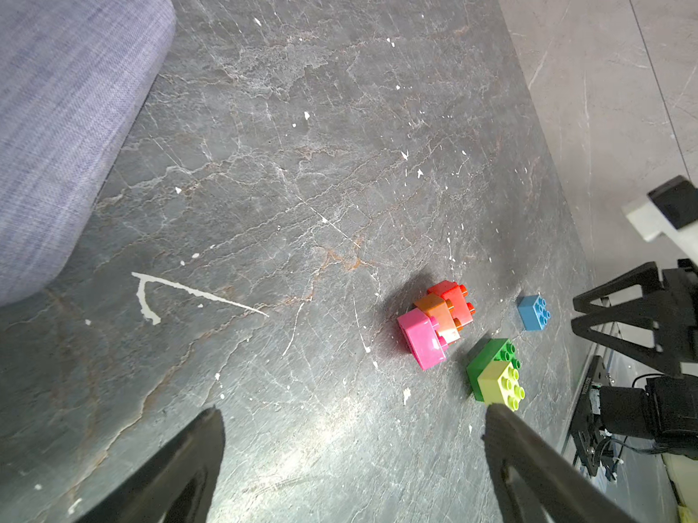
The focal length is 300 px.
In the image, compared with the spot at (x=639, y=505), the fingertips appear higher.
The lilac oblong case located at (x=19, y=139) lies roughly 0.14 meters from the fingertips.
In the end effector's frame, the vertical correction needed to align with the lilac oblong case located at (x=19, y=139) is 0.08 meters up.
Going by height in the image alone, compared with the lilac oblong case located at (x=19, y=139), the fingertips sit lower.
